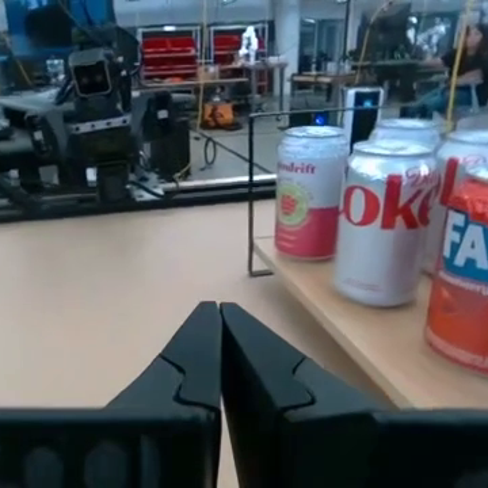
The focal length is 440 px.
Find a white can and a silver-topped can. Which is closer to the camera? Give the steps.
White can: pixel (391, 178), depth ≈ 30.2 cm
Silver-topped can: pixel (472, 149), depth ≈ 33.4 cm
Compare the depths: 30.2 < 33.4
Closer to the camera: white can
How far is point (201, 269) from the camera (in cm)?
53.2
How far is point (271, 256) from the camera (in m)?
0.44
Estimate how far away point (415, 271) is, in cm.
33.6
